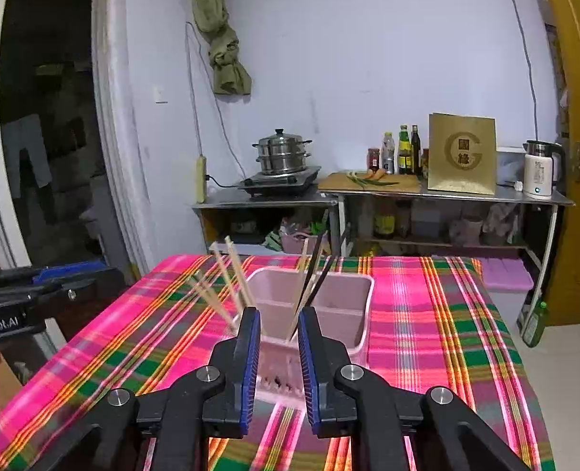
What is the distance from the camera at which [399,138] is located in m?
1.42

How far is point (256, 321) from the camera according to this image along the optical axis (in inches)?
4.40

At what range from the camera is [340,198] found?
1219 mm

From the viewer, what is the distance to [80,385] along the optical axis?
332 mm

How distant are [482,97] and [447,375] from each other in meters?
1.50

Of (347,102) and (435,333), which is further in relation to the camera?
(347,102)

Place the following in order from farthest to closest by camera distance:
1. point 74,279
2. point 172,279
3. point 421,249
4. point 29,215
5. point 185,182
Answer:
point 29,215
point 421,249
point 185,182
point 172,279
point 74,279

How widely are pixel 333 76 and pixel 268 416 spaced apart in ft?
5.23

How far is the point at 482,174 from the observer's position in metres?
0.97

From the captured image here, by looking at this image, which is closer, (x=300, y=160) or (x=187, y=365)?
(x=187, y=365)

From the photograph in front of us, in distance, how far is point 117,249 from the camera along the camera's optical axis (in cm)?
177.2

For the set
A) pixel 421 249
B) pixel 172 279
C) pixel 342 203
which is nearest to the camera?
pixel 172 279

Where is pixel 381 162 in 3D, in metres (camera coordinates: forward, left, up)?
(1.497, -0.493, 0.394)

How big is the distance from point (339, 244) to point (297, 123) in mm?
769

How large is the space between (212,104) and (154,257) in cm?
89.9

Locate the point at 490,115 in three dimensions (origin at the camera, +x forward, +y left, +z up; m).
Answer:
(1.196, -1.073, 0.644)

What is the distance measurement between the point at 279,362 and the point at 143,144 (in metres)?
1.17

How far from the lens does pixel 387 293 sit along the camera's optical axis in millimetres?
520

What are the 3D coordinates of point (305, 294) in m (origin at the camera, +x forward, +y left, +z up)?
(0.297, -0.016, -0.060)

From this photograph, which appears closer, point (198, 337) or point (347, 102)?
point (198, 337)

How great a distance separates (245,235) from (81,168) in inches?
89.21

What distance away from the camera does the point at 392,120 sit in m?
1.42

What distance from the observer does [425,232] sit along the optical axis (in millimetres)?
1436
